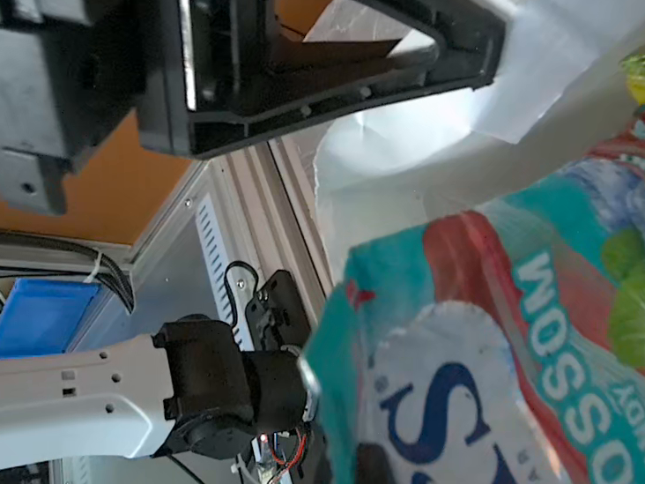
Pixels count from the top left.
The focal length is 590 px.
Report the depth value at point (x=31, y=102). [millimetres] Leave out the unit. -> 115
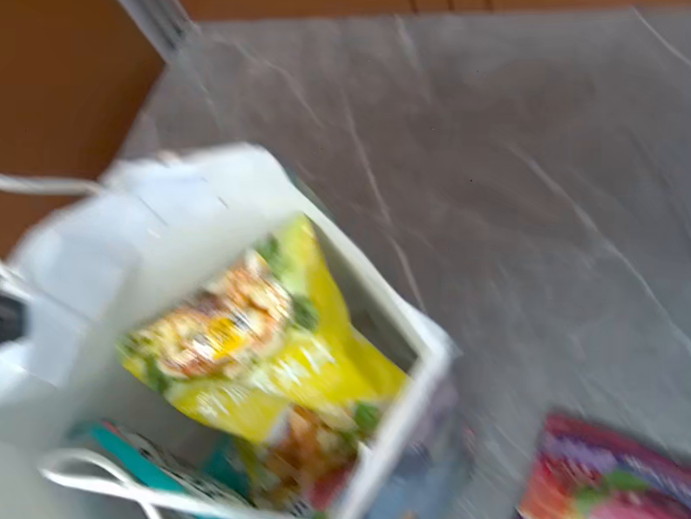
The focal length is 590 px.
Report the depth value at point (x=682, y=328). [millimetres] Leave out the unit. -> 412
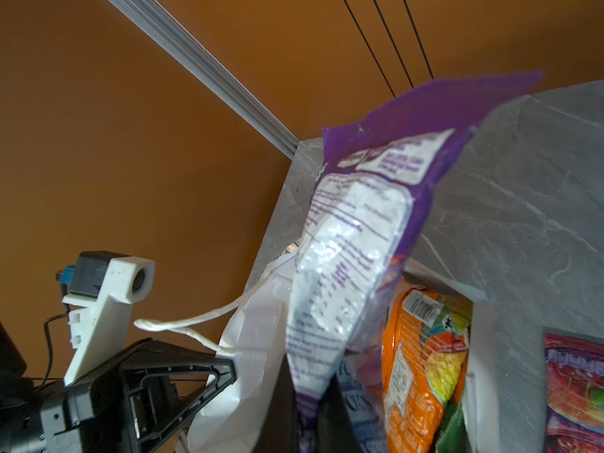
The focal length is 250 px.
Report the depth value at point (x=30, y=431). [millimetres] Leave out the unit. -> 180
